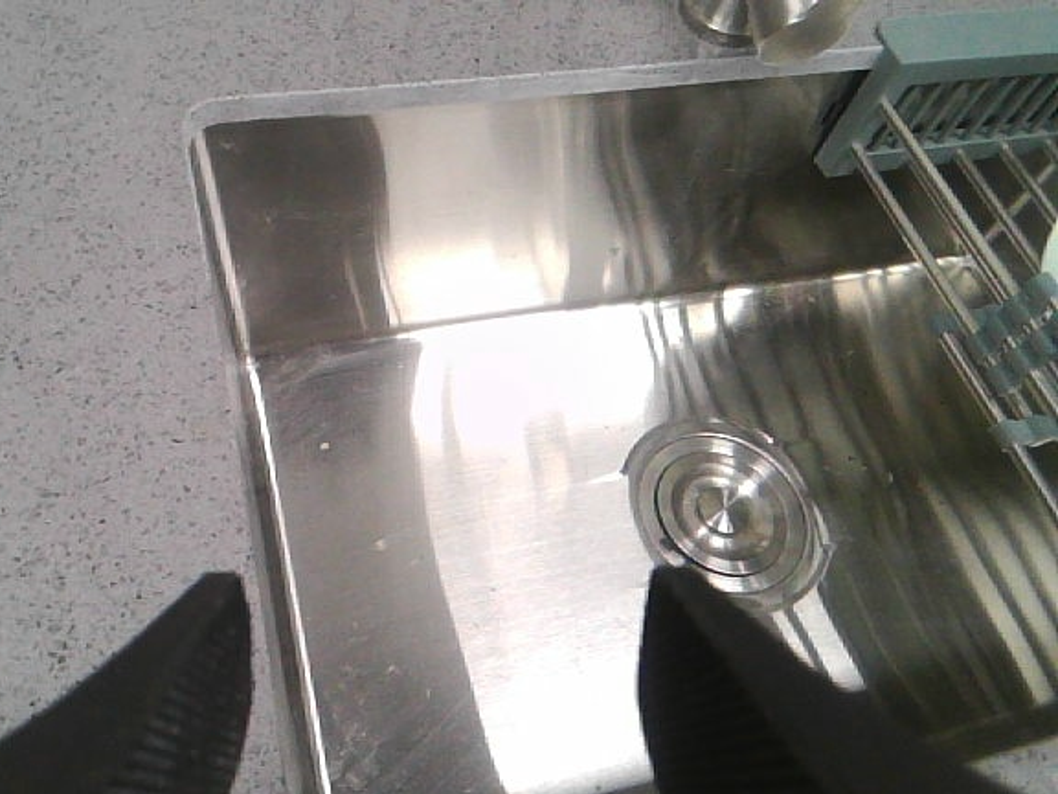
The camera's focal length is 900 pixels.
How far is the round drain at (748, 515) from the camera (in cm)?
56.1
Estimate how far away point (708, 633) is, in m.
0.10
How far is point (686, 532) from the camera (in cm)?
57.5
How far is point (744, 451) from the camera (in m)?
0.61
